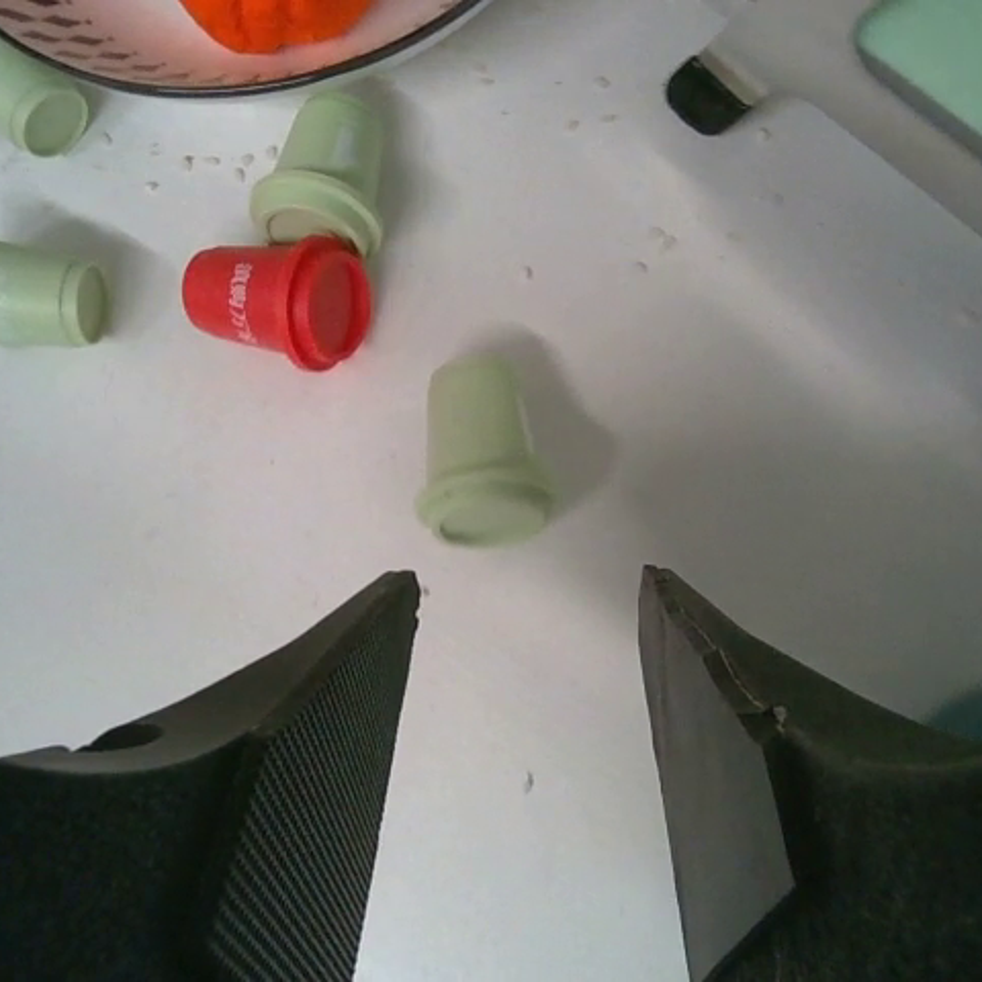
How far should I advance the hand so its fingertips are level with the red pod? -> 88 millimetres more.
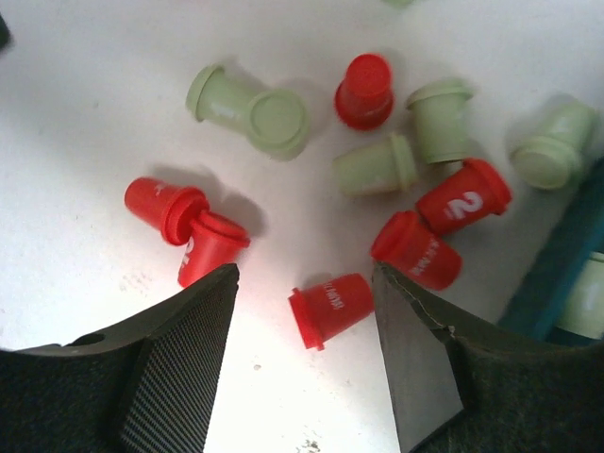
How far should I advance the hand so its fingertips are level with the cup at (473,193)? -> 58 millimetres more.
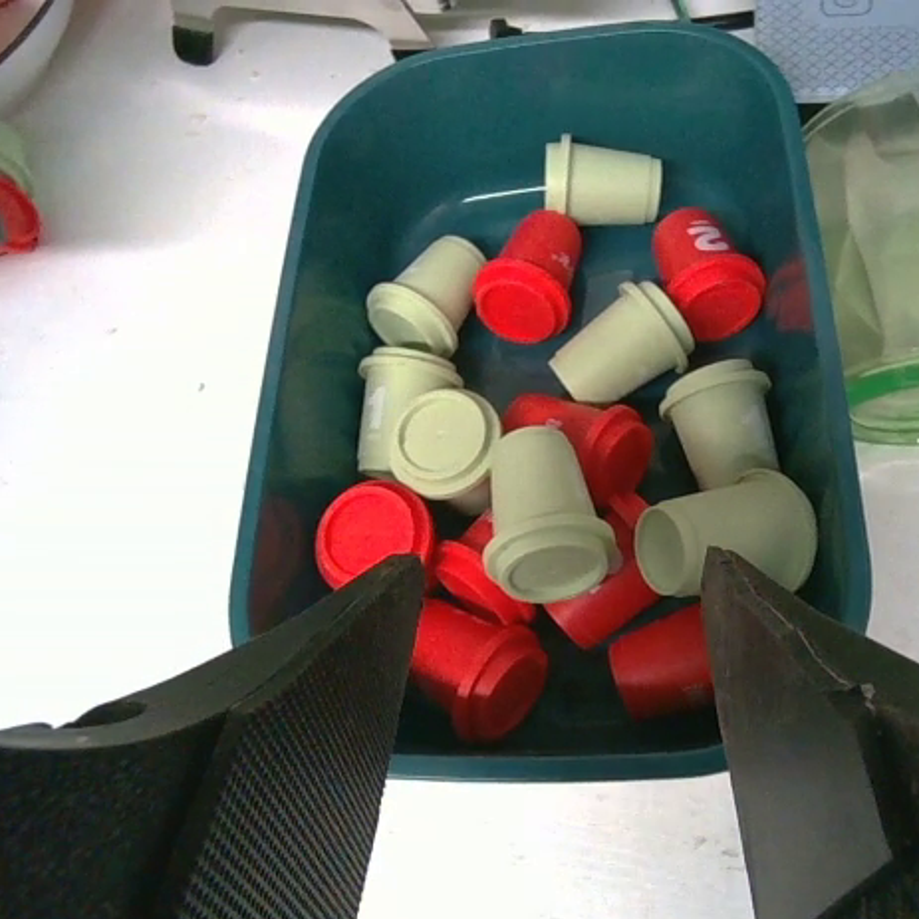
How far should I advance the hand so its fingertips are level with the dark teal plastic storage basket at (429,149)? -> 212 millimetres more.
